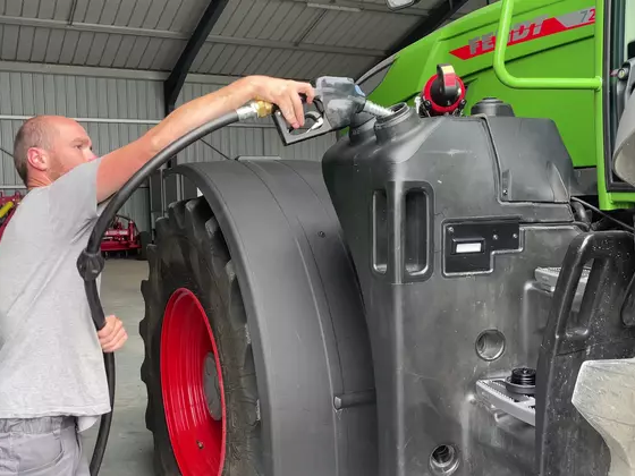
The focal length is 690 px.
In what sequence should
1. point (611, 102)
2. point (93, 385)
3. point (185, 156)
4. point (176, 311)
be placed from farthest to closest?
1. point (185, 156)
2. point (176, 311)
3. point (93, 385)
4. point (611, 102)

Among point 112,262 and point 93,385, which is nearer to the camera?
point 93,385

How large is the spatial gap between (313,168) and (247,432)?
864 mm

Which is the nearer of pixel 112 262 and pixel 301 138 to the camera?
pixel 301 138

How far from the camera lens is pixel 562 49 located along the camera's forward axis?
7.90ft

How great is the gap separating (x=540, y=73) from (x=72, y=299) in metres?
1.80

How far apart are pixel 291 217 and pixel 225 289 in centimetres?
28

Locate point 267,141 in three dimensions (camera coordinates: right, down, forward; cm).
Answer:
(-118, -227, 1615)

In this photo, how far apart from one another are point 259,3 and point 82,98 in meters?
4.41

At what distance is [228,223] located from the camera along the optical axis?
196 centimetres

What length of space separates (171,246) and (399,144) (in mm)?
1134

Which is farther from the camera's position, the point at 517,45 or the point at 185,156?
the point at 185,156

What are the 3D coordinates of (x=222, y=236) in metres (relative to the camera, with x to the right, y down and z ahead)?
(-0.29, -0.01, 2.10)

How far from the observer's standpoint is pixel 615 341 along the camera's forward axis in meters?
1.25

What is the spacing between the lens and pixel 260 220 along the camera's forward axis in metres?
1.97

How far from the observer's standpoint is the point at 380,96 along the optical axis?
3.78 m

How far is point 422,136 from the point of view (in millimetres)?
1533

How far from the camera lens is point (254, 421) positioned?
188 centimetres

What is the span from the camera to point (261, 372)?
1792 mm

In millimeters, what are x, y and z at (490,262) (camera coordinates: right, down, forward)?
(397, 56, 1576)

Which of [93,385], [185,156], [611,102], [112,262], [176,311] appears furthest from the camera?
[185,156]

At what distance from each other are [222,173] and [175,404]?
1058 mm

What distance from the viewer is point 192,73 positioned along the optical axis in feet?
49.6
